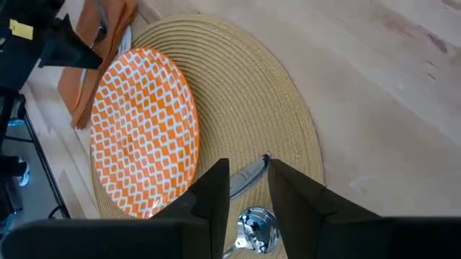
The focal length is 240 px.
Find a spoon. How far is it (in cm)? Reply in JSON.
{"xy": [258, 233], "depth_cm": 20.7}
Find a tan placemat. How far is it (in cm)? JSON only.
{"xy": [255, 119], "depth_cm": 22.6}
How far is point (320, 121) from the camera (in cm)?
19.4
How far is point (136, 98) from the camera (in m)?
0.308
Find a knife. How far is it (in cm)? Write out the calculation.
Location: (243, 179)
Endpoints: (244, 168), (255, 182)
Size in pixels = sqrt((255 - 244)**2 + (182 - 168)**2) = 18 px
Physical size ~ 1.7 cm
Distance = focal length * physical size / size in pixels = 240 * 1.7 / 18 = 22.7 cm
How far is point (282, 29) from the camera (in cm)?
21.1
